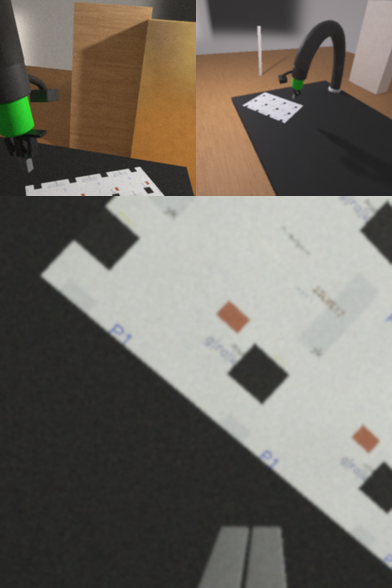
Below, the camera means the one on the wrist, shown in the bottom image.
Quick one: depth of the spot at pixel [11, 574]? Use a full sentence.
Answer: Looking through the camera, the spot at pixel [11, 574] is about 237 millimeters away.
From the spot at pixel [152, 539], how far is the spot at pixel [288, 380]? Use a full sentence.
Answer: The Euclidean distance from the spot at pixel [152, 539] to the spot at pixel [288, 380] measures 89 millimeters.
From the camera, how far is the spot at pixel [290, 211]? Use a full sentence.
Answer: The spot at pixel [290, 211] is at a depth of 203 millimeters.
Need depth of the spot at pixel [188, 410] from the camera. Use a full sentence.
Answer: In this image, the depth of the spot at pixel [188, 410] is roughly 222 millimeters.
